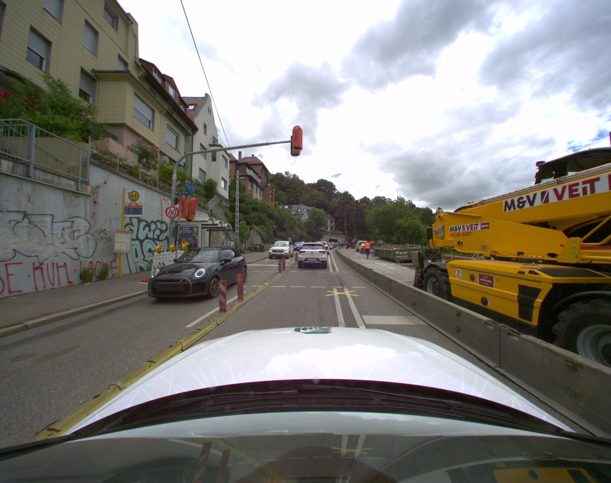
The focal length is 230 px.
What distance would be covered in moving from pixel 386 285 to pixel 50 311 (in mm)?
8191

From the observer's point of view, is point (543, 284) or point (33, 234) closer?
point (543, 284)

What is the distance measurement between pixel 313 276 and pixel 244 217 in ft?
74.0

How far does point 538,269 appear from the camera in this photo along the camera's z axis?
9.58ft

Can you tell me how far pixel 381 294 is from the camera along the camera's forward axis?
6.66 m

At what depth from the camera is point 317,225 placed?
76.4m

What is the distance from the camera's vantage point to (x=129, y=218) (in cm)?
1000

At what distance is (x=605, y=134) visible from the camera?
225 cm

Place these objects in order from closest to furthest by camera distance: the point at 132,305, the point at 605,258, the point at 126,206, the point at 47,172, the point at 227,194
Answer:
the point at 605,258, the point at 132,305, the point at 47,172, the point at 126,206, the point at 227,194

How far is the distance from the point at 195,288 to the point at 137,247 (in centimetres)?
605

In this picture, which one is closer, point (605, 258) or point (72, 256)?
point (605, 258)

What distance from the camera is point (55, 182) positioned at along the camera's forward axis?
23.5 ft

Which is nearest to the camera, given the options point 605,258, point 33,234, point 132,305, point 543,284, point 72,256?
point 605,258

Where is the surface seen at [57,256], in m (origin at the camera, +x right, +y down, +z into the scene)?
(-7.72, 0.50, 7.00)

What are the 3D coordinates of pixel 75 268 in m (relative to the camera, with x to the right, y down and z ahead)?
(-7.68, 0.90, 7.48)

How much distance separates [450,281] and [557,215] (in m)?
1.84

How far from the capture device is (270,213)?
46.6 meters

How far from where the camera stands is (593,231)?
11.1ft

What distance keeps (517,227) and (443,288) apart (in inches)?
76.5

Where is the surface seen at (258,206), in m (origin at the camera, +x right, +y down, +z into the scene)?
(-9.95, -6.37, 44.53)

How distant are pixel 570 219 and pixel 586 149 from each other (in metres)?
1.07

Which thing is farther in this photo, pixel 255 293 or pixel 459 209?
pixel 255 293

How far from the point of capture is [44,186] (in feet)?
22.5
